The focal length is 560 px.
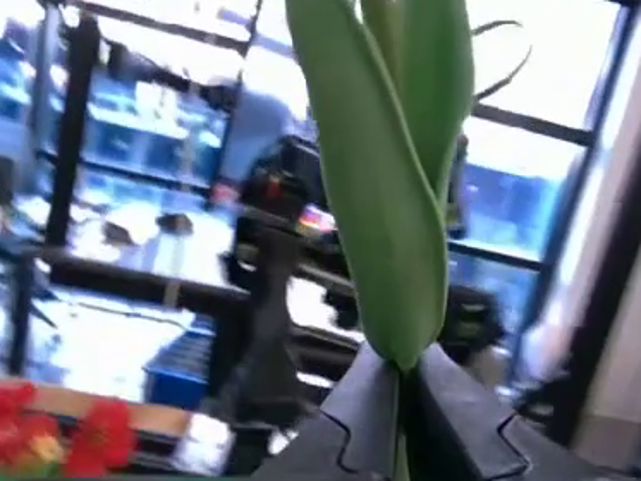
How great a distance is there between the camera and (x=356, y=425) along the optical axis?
2.68 inches

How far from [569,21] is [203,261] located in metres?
2.872

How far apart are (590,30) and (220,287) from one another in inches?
118.27

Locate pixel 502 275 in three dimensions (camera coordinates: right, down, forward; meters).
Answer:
(1.138, 0.221, 3.406)

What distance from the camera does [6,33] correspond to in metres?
3.068

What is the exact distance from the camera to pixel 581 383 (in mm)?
644

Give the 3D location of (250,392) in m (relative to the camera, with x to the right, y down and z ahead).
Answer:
(-0.078, 0.169, 0.615)

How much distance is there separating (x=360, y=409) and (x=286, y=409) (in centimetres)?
57.4

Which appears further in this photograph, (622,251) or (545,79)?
(545,79)

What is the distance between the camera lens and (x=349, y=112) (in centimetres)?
10.0

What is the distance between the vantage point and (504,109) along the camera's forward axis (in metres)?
3.184

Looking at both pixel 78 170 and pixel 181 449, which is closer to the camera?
pixel 181 449

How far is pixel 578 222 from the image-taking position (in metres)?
3.215

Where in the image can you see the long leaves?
(390, 179)

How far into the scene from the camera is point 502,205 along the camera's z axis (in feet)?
10.946

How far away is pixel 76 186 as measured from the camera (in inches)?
40.27

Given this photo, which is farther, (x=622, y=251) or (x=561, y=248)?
(x=561, y=248)

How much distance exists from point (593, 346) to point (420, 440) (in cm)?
65.2
